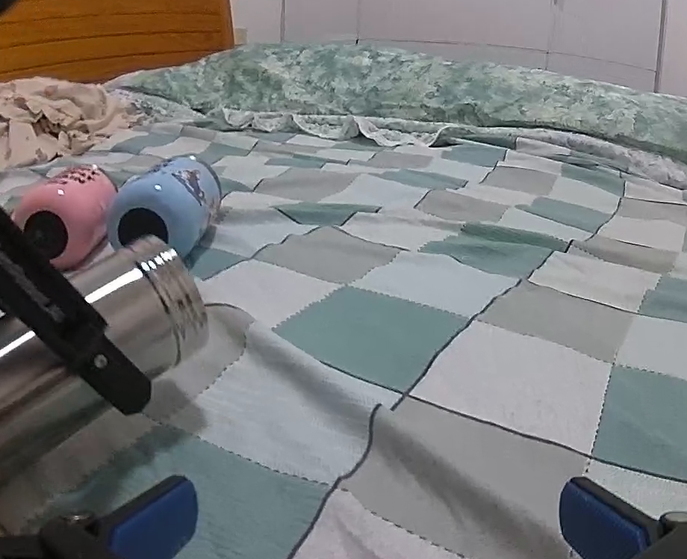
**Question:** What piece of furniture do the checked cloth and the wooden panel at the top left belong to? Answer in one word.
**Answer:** Bed

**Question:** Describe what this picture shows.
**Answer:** A gripper's blue-padded fingers reach over a bed with a checked sheet, with a shiny metal container and pink and blue containers on the left and a bunched green patterned cover at the back.

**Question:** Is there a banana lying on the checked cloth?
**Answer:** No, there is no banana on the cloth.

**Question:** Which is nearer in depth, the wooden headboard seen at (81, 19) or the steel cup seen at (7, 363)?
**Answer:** The steel cup is in front.

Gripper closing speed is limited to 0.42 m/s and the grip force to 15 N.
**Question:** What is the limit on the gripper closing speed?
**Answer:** 0.42 m/s

